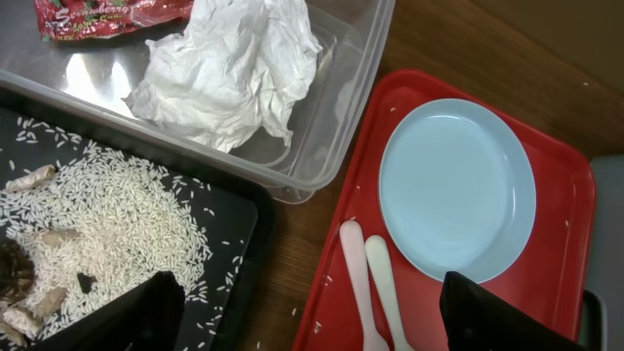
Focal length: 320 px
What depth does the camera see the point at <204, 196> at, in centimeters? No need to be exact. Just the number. 27
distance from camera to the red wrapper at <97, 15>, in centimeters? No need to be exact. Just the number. 25
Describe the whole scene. Several containers sit on a dark wooden surface, seen from above. A red tray holds a pale blue plate and two utensils with light handles, while a clear plastic bin holds crumpled white paper or tissue and a red wrapper. A black tray at the lower left is scattered with white rice-like grains and a few brown pieces, and dark gripper fingers show at the bottom edge.
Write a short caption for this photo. A gripper hovers over a tabletop with a red tray, a clear bin and a black tray of scattered grains.
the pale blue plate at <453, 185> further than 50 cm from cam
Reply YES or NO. NO
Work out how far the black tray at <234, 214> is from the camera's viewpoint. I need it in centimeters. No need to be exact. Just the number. 27
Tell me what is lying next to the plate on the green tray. The tray is red; two pale-handled utensils lie there.
